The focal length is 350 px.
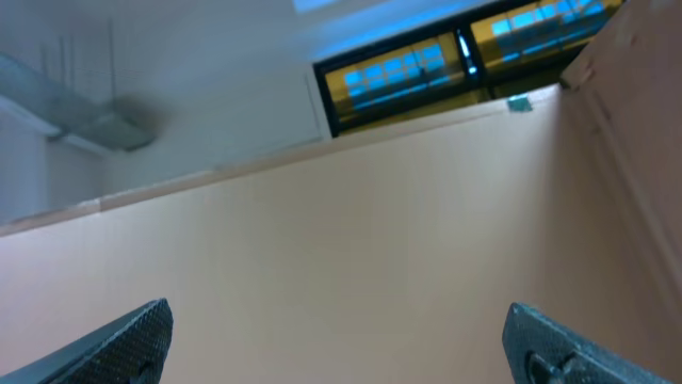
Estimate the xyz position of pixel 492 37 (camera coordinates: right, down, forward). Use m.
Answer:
(1.123, -1.108, 2.486)

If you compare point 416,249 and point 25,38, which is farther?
point 25,38

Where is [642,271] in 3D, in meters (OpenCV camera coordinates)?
(0.582, 0.154, 0.654)

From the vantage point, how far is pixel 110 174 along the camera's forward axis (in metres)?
2.664

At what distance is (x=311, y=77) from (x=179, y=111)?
108.0cm

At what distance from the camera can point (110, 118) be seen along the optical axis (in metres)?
2.534

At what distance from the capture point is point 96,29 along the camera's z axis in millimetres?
2364

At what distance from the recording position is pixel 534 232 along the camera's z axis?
0.696 metres

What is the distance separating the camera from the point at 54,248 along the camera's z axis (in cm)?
80.6

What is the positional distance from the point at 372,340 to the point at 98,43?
2.816m

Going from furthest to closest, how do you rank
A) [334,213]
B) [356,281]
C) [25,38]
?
[25,38] → [334,213] → [356,281]

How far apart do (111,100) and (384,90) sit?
2037mm

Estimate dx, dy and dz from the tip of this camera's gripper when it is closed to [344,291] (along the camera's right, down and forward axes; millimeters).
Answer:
(14, 170, 608)

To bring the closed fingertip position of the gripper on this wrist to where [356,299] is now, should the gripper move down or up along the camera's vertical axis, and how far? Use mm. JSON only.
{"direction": "down", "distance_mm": 183}

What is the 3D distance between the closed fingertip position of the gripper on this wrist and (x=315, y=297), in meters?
0.640

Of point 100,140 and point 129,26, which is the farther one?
point 100,140

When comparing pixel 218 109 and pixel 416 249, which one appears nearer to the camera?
pixel 416 249

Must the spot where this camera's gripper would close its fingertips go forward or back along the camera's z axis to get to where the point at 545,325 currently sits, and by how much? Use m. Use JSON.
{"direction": "back", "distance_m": 0.018}

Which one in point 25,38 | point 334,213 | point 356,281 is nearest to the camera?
point 356,281

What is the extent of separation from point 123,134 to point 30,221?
207.8 cm

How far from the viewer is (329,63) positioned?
2653 millimetres

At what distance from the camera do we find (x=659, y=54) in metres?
0.561

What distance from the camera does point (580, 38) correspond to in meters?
2.404

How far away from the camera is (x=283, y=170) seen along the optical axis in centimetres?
79.2

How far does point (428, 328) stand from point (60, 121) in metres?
2.873

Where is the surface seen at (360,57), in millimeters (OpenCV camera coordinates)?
(174, -1016, 2623)

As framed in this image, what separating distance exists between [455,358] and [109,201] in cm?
84.1
